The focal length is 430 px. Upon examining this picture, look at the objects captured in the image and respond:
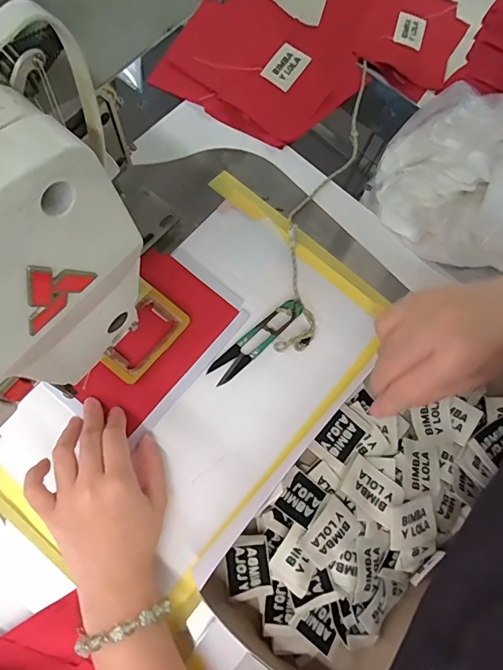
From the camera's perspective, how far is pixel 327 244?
42.8cm

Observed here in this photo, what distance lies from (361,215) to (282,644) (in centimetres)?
38.2

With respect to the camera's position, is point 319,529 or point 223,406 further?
point 223,406

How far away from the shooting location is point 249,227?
1.402 ft

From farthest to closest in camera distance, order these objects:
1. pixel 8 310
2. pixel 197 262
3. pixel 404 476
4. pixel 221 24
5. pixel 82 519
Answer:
1. pixel 221 24
2. pixel 197 262
3. pixel 404 476
4. pixel 82 519
5. pixel 8 310

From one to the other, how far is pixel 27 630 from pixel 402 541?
29.3 cm

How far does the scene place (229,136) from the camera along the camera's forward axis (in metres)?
0.454

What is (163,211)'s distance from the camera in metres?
0.407

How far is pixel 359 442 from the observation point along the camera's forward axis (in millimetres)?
362

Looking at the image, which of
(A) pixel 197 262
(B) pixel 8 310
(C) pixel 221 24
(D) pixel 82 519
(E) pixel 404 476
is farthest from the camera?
(C) pixel 221 24

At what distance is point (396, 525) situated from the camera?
329mm

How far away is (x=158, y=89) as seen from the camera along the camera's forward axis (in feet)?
1.517

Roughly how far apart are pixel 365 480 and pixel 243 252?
0.233 m

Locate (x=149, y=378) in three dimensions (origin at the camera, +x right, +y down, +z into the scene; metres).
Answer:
(-0.091, 0.039, 0.382)

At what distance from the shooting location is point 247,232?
1.396 feet

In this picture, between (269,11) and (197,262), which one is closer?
(197,262)

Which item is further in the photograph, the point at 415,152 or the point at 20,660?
the point at 415,152

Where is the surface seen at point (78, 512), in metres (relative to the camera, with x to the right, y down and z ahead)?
(-0.122, 0.126, 0.300)

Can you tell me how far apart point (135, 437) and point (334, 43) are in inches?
18.58

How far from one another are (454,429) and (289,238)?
0.231m

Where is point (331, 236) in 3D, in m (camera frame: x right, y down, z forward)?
(0.080, -0.097, 0.431)

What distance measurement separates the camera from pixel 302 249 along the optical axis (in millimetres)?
423
